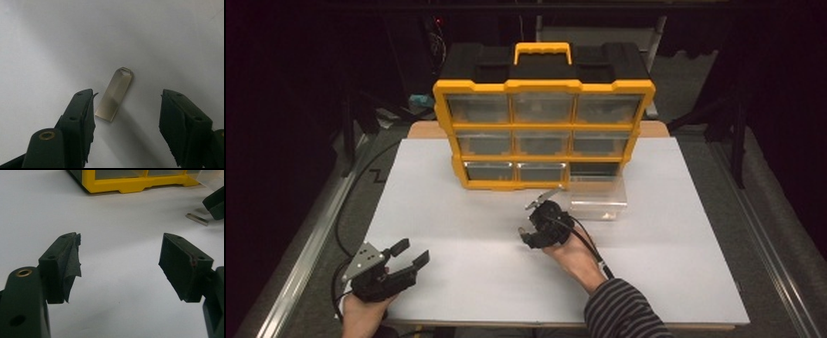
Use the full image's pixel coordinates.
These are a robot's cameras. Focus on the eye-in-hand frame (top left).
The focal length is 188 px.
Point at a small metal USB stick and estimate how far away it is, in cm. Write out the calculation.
Position in the image: (114, 95)
Edge pixels: (102, 118), (127, 69)
Size in the image = sqrt((127 - 102)^2 + (118 - 69)^2) = 55 px
Actual size: about 3.9 cm
Distance from the camera = focal length * actual size / size in the image = 188 * 3.9 / 55 = 13.3 cm
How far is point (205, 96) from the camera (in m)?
0.123
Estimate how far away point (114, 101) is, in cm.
12.5
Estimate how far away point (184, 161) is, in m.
0.077
